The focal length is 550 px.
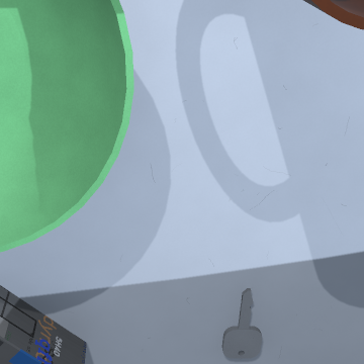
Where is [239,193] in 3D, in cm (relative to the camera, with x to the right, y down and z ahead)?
(3.0, 0.6, 29.8)

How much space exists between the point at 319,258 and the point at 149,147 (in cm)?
11.9

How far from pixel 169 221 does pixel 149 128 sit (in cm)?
5.5

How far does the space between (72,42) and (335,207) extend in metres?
0.16

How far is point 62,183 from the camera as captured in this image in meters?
0.25

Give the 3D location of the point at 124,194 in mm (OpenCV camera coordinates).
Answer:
(-30, 7, 292)

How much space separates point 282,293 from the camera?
0.33m

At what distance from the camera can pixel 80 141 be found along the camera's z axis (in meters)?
0.25

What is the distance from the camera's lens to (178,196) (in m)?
0.29

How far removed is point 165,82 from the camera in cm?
26.6

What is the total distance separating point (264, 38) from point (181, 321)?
0.563 feet

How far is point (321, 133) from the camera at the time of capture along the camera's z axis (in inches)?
11.24

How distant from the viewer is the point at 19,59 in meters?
0.25

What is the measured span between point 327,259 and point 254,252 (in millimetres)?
43

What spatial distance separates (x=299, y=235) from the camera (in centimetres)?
31.3

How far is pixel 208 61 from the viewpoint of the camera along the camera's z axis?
0.864 ft

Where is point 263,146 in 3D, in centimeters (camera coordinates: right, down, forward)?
(4.1, -1.8, 28.6)
